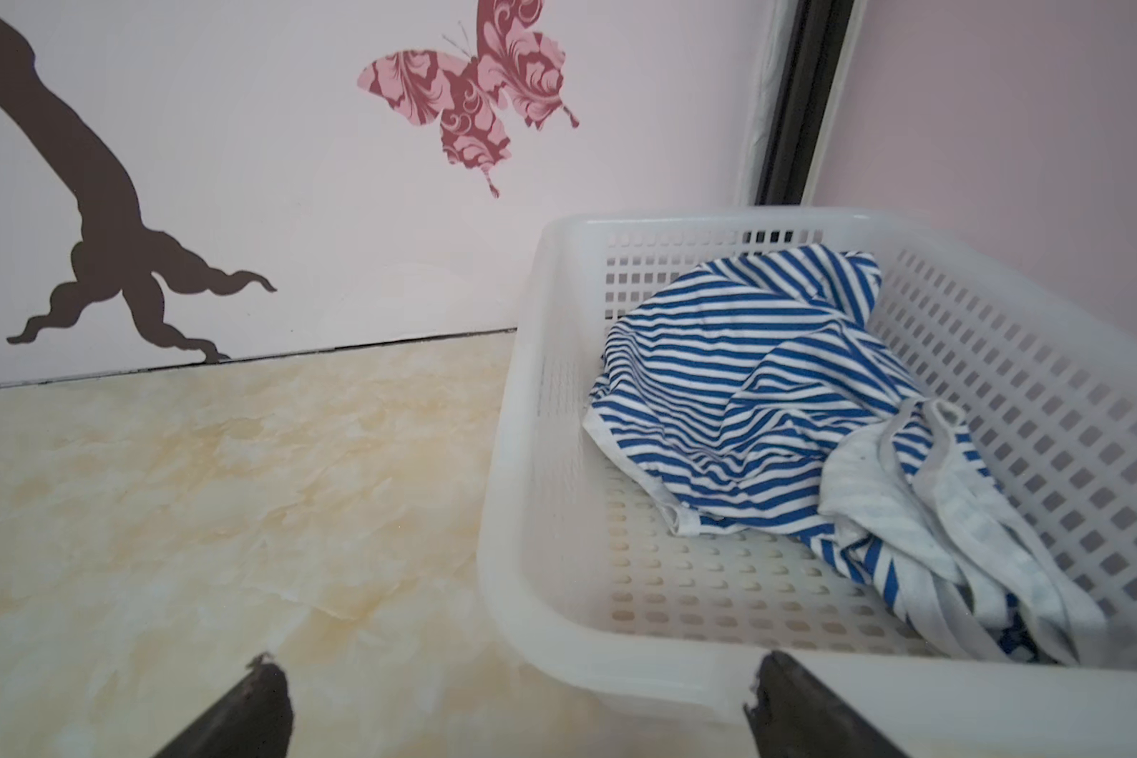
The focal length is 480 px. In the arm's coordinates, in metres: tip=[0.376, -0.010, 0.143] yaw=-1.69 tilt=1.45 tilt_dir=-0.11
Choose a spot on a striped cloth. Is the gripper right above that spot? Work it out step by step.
Striped cloth: pixel (744, 373)
Going straight down, the gripper lands: below the image
Offset right in the image ≈ 0.147 m
Offset up in the image ≈ 0.232 m
Image right, in the arm's axes = (cos(yaw), sin(yaw)) = (cos(-1.69), sin(-1.69)) = (-0.119, -0.993)
Image up, in the arm's axes = (-sin(yaw), cos(yaw)) = (0.993, -0.119)
Move = offset right * image right + offset up * image up = 0.147 * (-0.119, -0.993) + 0.232 * (0.993, -0.119) = (0.213, -0.174) m
Target = tip + move = (0.376, -0.010) + (0.213, -0.174) = (0.589, -0.184) m
Length of the move = sqrt(0.213^2 + (-0.174)^2) = 0.275 m
Lined up (within 0.02 m)? 0.275 >= 0.02, so no
